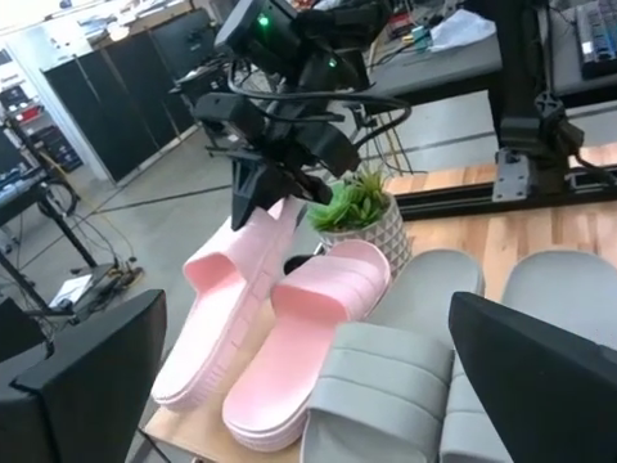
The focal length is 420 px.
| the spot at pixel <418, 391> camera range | 28.6 cm |
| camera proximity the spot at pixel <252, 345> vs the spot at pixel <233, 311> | the spot at pixel <233, 311> |
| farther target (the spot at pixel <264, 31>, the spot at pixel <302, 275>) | the spot at pixel <302, 275> |
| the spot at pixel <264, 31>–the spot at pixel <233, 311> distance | 26.8 cm |
